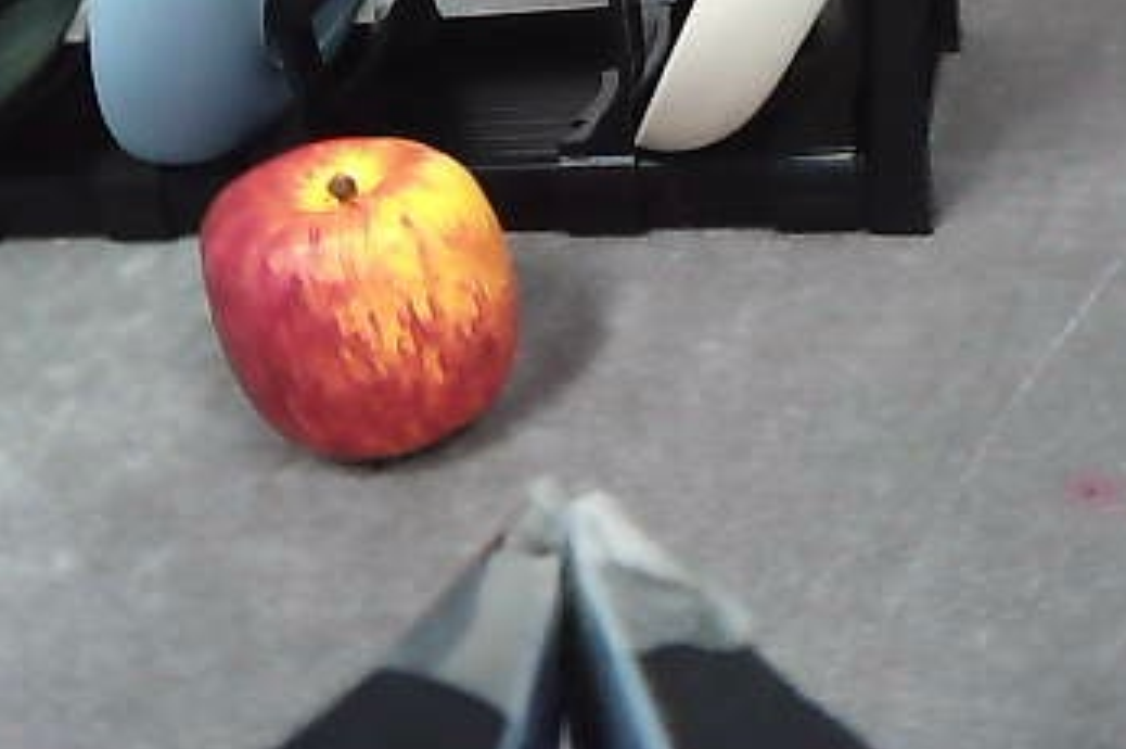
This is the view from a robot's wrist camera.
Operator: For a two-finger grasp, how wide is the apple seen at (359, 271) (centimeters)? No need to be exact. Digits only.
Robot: 7
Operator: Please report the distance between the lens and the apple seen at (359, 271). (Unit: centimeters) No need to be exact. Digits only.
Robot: 31
